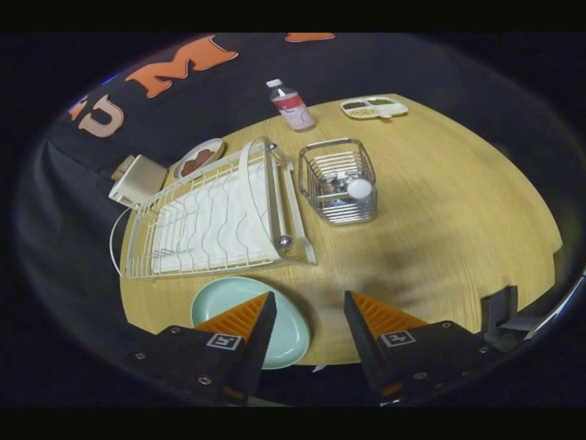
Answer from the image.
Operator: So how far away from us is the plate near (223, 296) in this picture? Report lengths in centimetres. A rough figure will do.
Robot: 29 cm from the camera.
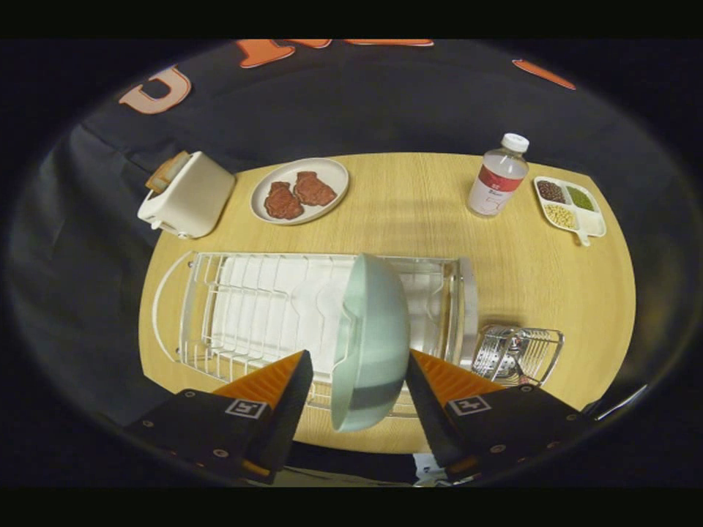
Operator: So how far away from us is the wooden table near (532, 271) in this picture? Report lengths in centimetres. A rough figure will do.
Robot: 30 cm from the camera.
